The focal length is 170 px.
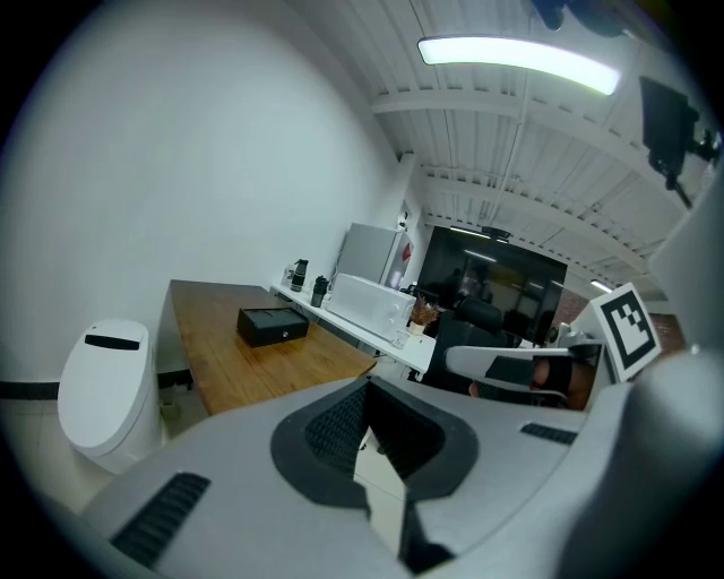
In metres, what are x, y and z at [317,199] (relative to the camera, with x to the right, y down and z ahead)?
(-0.387, -0.756, 1.270)

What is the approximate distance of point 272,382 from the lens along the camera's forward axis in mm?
381

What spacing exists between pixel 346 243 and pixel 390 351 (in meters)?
1.14

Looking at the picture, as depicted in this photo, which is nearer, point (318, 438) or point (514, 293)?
point (318, 438)

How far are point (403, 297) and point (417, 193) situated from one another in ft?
7.58

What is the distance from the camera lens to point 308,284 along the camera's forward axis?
1.50 m

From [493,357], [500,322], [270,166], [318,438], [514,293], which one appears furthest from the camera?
[514,293]

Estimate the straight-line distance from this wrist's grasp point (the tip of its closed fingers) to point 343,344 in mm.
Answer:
672

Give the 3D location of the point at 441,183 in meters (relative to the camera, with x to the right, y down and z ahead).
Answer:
(1.219, -1.734, 2.337)

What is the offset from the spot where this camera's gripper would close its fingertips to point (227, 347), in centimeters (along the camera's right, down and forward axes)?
(-42.2, 11.4, 31.6)

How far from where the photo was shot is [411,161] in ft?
6.50

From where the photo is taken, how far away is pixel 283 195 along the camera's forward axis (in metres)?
1.02

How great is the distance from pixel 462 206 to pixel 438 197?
49.9 centimetres

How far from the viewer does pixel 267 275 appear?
1.16 m

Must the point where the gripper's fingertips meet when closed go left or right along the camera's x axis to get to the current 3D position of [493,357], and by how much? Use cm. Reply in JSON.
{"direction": "right", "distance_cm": 9.0}

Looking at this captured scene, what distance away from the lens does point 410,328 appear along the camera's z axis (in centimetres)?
119.2

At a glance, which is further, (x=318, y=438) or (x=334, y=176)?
(x=334, y=176)

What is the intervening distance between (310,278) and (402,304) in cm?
99.0

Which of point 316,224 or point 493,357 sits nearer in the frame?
point 493,357

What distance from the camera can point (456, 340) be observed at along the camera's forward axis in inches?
43.42

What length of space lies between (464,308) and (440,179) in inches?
92.17

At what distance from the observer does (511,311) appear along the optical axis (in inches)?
43.73

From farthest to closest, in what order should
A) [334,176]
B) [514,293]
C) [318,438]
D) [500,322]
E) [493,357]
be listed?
1. [334,176]
2. [514,293]
3. [500,322]
4. [493,357]
5. [318,438]

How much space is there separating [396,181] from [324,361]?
2342 mm

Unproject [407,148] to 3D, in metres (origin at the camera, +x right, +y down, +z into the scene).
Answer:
(0.588, -1.985, 1.925)

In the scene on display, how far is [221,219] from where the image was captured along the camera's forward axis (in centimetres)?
75.9

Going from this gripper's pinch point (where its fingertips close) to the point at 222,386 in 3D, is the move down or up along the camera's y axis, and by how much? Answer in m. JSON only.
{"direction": "down", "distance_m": 0.160}
